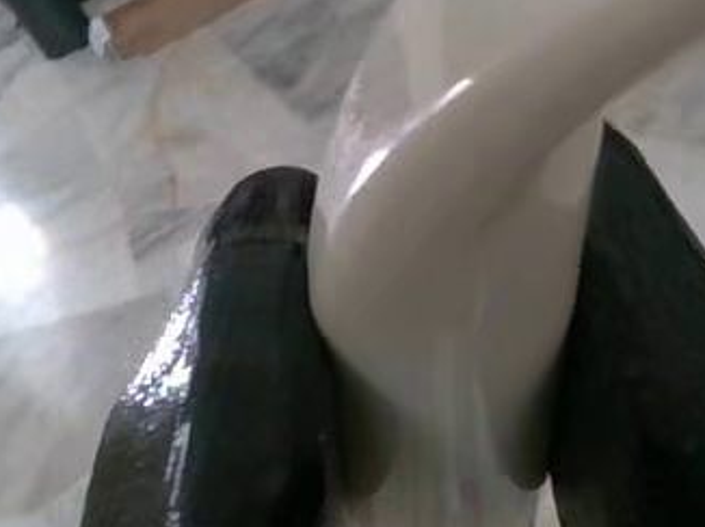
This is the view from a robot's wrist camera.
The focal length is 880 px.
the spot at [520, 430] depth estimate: 73 mm
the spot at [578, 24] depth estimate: 68 mm
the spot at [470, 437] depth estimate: 72 mm
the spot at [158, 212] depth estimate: 1293 mm
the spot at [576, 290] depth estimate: 65 mm
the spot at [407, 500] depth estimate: 81 mm
